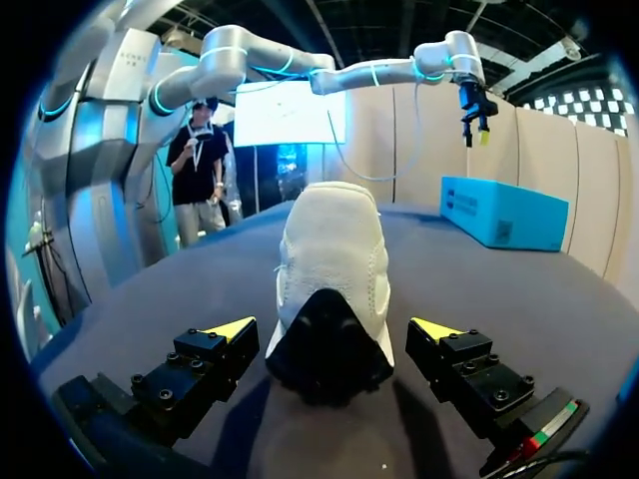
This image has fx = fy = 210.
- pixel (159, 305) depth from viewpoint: 0.18 meters
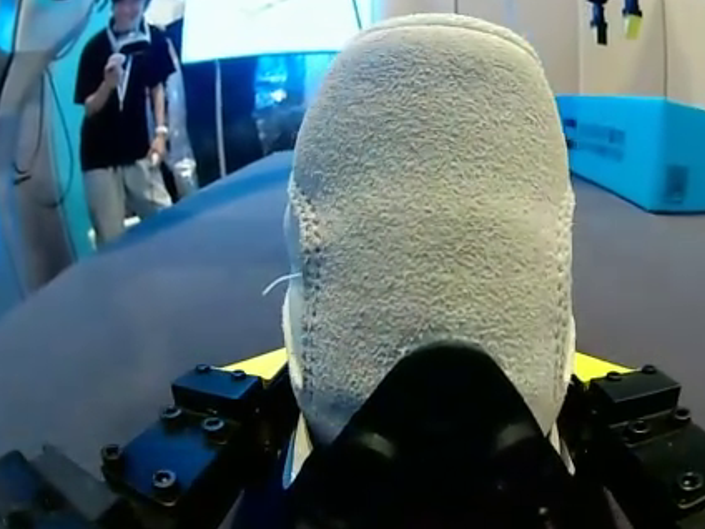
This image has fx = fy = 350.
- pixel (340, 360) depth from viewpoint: 0.08 meters
